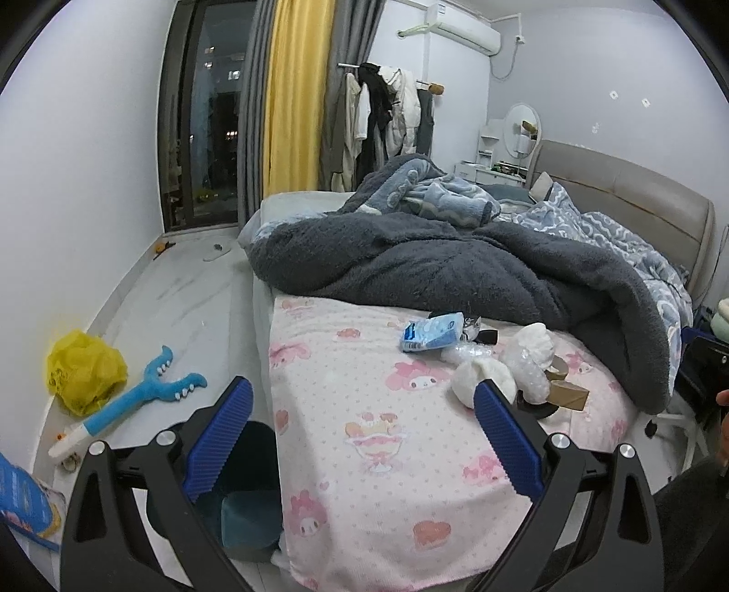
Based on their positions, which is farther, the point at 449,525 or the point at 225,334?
the point at 225,334

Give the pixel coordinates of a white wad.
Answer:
(477, 377)

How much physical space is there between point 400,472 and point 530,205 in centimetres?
167.7

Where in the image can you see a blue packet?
(23, 501)

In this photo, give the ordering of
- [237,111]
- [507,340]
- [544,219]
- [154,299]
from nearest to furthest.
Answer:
[507,340]
[544,219]
[154,299]
[237,111]

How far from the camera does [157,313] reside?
1081 millimetres

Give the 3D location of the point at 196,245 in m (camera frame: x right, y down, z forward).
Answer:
(-1.249, -0.429, 1.815)

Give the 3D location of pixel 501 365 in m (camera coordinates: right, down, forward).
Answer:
(0.139, 0.063, 0.252)

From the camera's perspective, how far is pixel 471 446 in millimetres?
220

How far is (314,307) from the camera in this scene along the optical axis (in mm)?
410

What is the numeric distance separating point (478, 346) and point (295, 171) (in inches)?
77.58

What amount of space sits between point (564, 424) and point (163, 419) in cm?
94.7

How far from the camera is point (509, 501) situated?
0.553ft

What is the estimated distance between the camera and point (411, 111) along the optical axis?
174.5cm

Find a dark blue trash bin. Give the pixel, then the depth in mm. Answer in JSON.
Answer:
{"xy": [242, 501], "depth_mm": 479}

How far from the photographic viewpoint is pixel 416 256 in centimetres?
44.0

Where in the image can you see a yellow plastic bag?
(84,371)

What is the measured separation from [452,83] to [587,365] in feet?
8.966

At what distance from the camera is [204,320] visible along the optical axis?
1082mm

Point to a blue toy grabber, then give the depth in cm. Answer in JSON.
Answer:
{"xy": [137, 401], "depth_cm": 62.6}

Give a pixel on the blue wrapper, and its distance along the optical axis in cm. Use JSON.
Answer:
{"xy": [431, 333], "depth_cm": 32.6}

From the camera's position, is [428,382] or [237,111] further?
[237,111]

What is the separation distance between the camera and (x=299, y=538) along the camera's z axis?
190 millimetres
